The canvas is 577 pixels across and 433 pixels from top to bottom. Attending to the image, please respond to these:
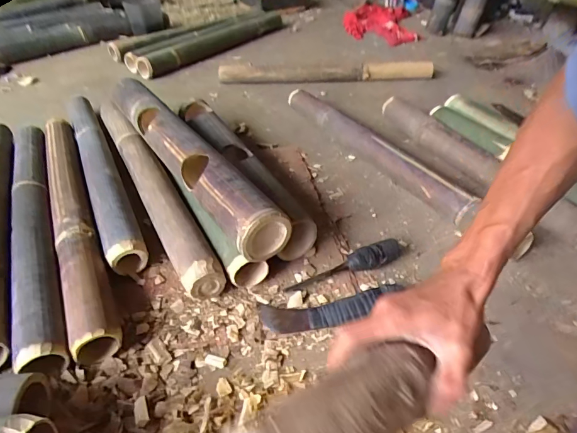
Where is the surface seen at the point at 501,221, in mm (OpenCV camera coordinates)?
(177, 4, 329)

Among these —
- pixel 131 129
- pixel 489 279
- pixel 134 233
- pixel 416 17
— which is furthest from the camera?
pixel 416 17

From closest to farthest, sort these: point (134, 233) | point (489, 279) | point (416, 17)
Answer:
1. point (489, 279)
2. point (134, 233)
3. point (416, 17)

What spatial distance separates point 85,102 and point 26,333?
0.737m

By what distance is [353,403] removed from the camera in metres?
0.245

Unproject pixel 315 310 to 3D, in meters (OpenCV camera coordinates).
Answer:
(0.037, 0.129, 0.543)

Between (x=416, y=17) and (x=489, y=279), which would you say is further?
(x=416, y=17)

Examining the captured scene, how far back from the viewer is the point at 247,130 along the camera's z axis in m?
0.935

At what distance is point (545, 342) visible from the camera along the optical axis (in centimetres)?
51.9

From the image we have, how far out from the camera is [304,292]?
22.85 inches

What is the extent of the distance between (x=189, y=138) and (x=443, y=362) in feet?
1.654

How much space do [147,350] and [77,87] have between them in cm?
92.2

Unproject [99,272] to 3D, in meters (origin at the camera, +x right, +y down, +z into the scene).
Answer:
(-0.269, 0.080, 0.560)

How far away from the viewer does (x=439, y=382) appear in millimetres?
285

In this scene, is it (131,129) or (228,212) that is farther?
(131,129)

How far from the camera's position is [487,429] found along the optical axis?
44.5cm

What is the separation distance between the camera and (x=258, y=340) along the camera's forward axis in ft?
1.711

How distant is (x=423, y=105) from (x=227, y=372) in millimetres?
837

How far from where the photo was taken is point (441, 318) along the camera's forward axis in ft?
1.003

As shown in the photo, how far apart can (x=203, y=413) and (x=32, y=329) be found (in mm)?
226

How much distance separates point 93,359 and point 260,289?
23.1 cm

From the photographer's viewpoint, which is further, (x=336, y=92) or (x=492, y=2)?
(x=492, y=2)

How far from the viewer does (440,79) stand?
3.559 ft
